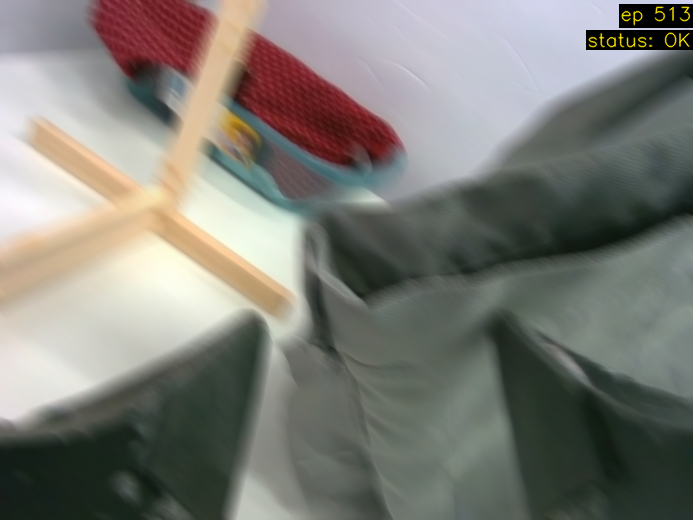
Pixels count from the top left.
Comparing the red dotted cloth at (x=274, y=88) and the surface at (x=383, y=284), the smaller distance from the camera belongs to the surface at (x=383, y=284).
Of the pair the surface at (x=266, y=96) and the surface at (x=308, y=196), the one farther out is the surface at (x=266, y=96).
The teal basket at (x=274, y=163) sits 20.3 inches from the camera.
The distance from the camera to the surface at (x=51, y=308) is 12.7 inches.
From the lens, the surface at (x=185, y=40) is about 24.9 inches away.
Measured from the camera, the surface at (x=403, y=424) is 6.2 inches away.
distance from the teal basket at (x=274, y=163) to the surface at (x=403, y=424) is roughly 15.9 inches
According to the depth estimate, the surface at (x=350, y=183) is 20.1 inches from the camera.
